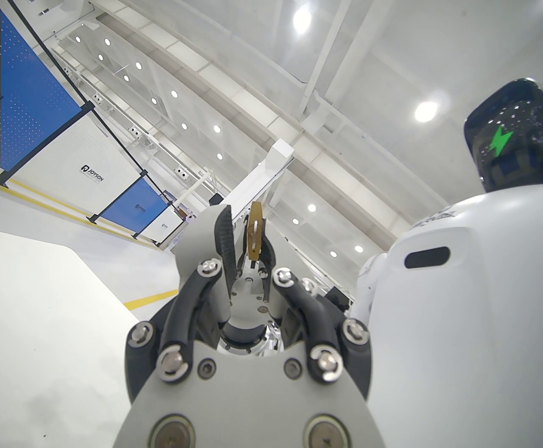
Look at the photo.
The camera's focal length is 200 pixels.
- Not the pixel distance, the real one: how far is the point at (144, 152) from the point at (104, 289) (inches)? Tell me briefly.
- Around 295 inches, point to point.
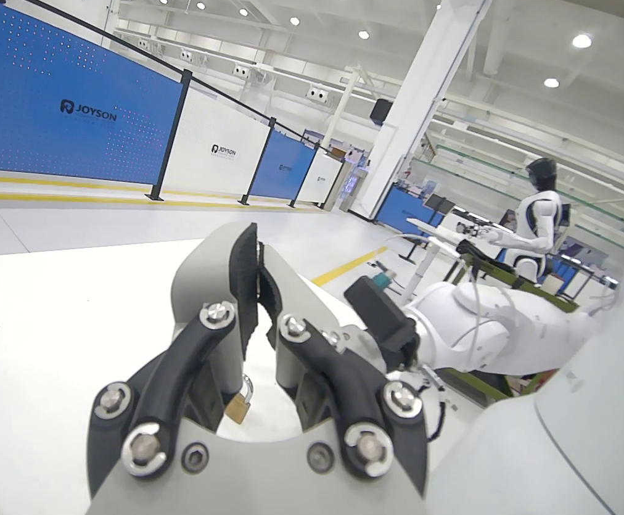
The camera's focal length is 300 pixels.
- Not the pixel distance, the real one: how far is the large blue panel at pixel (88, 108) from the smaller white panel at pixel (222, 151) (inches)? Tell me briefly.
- Around 57 inches, point to point.
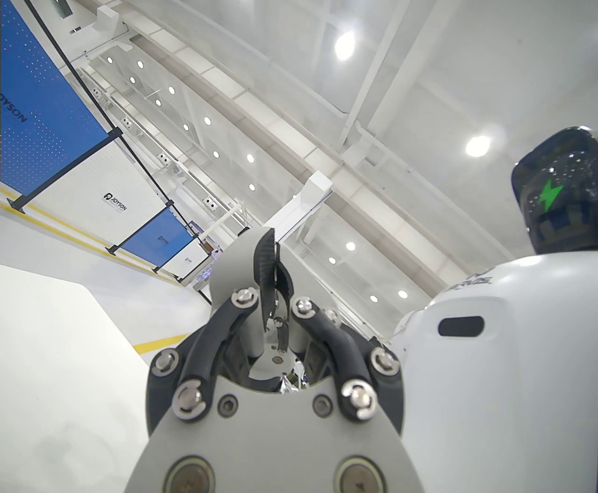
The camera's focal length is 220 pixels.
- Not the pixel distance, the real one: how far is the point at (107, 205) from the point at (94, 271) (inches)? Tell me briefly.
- Around 33 inches, point to point.
